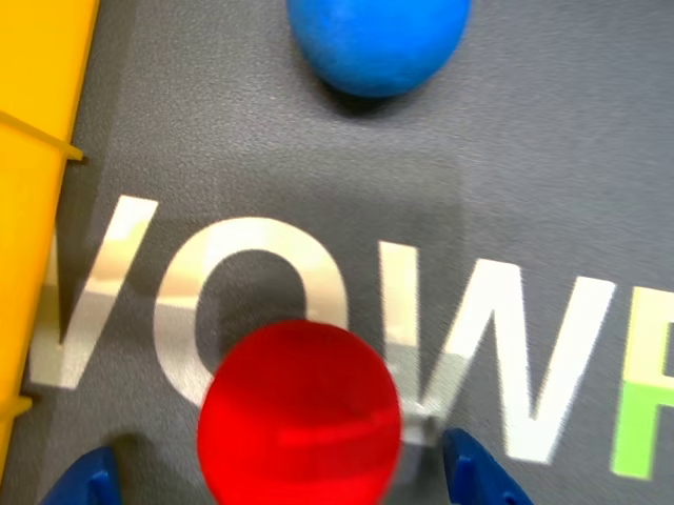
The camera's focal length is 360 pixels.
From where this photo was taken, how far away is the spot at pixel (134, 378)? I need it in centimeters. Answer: Maybe 9.1 cm.
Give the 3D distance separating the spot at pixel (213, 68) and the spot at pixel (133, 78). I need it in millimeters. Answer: 21 mm or so.
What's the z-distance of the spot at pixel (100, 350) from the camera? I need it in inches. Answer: Its depth is about 3.6 in.
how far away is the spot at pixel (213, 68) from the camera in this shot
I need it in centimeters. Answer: The camera is 9.7 cm from the spot at pixel (213, 68).
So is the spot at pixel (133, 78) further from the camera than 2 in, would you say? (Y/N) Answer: Y
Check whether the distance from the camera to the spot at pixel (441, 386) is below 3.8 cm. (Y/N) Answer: N
